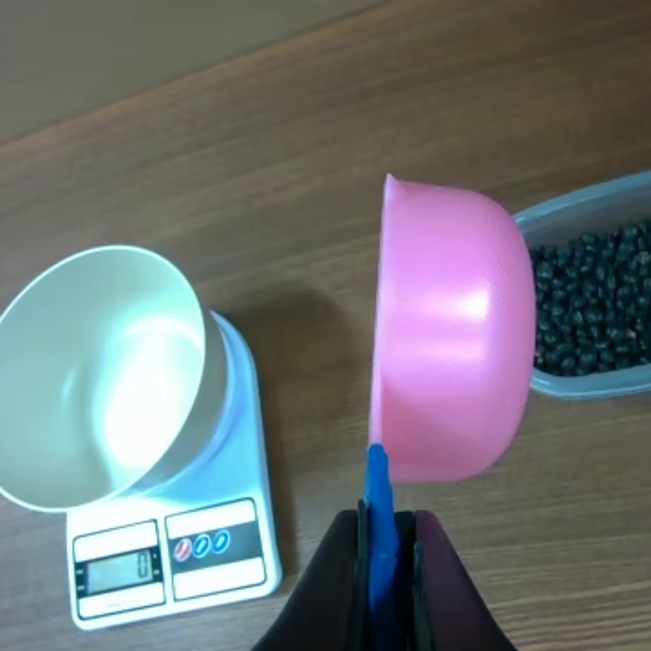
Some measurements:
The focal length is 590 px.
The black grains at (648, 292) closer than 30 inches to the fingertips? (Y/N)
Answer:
Y
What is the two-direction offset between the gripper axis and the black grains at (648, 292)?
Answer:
right: 5.9 inches, down: 2.1 inches
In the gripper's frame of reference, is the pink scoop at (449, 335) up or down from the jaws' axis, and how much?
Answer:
up: 0.9 inches
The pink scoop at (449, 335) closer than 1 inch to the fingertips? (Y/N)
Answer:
N
